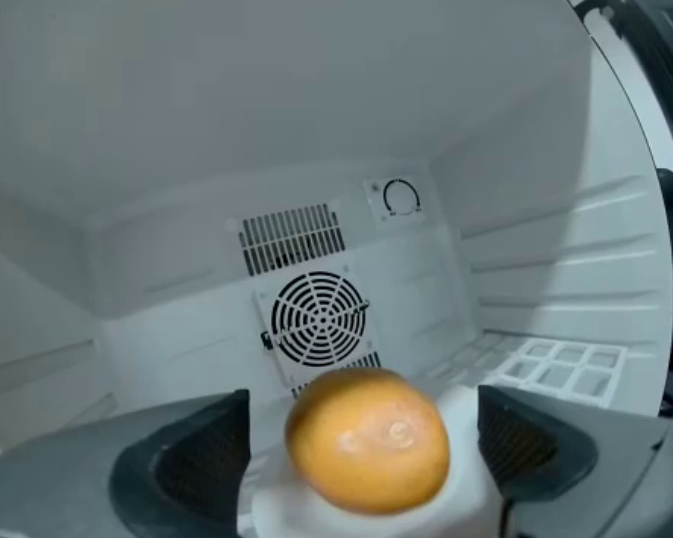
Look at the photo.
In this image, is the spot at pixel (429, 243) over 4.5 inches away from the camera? Yes
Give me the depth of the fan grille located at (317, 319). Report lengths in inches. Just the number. 7.5
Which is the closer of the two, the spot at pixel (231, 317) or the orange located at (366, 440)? orange located at (366, 440)
